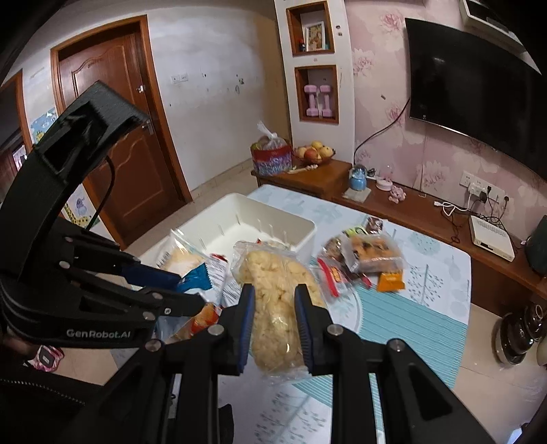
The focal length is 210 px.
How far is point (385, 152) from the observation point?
1124 mm

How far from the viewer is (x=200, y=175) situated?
2.118m

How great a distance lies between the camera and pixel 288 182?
111.0 centimetres

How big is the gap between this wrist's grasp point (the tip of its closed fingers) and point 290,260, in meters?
0.028

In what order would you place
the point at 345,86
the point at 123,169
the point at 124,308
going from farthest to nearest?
1. the point at 123,169
2. the point at 345,86
3. the point at 124,308

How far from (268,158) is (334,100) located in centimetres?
57.5

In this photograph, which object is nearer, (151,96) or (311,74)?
(311,74)

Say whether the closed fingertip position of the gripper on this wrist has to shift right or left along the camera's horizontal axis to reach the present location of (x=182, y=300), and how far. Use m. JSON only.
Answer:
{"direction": "left", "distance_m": 0.069}

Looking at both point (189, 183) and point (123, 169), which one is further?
point (189, 183)

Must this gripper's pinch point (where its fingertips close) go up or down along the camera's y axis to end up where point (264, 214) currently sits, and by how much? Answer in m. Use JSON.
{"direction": "up", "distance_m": 0.081}

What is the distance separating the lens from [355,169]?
1115mm

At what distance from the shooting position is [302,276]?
13.7 cm

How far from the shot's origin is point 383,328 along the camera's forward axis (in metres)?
0.285

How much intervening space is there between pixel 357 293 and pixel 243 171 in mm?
2344

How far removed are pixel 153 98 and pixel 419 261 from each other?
209.0 cm

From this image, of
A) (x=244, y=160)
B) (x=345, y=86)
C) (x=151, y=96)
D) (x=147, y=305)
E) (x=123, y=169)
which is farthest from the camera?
(x=244, y=160)

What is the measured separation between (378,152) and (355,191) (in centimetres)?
33.4

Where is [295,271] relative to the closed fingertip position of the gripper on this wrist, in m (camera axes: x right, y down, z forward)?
(0.014, -0.012, 0.010)

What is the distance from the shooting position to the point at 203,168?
2129mm

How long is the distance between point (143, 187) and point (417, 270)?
2.178 metres

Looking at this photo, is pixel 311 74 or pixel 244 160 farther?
pixel 244 160

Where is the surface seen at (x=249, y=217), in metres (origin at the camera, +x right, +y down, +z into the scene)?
(-0.060, -0.043, 0.506)

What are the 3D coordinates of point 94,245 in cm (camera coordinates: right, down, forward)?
(-13.7, 0.8, 11.6)

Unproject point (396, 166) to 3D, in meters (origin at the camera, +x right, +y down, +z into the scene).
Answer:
(0.785, -0.437, 1.127)

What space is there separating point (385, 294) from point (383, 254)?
7.5 centimetres

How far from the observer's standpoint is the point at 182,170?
1932 millimetres

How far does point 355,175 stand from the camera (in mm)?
1124
